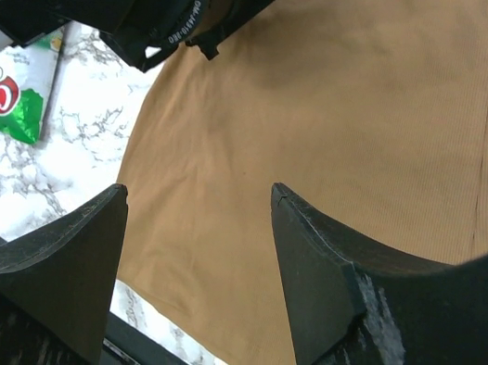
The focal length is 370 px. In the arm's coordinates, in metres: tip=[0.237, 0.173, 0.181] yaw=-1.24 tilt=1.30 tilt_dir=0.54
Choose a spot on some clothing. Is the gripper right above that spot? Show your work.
Clothing: pixel (359, 95)
Spot straight below the gripper: (330, 231)
Error right in the image ≈ 0.037 m
Error up in the image ≈ 0.101 m
Image right, in the arm's axes = (cos(yaw), sin(yaw)) = (cos(-1.24), sin(-1.24)) = (0.325, -0.946)
Image up, in the arm's axes = (-sin(yaw), cos(yaw)) = (0.946, 0.325)
Move = error right * image right + error up * image up = 0.037 * (0.325, -0.946) + 0.101 * (0.946, 0.325) = (0.108, -0.002) m
Goal = tip + move = (0.237, 0.173) + (0.108, -0.002) = (0.345, 0.171) m
Length of the move = sqrt(0.108^2 + (-0.002)^2) = 0.108 m
Lined up (within 0.02 m)? 0.108 >= 0.02, so no
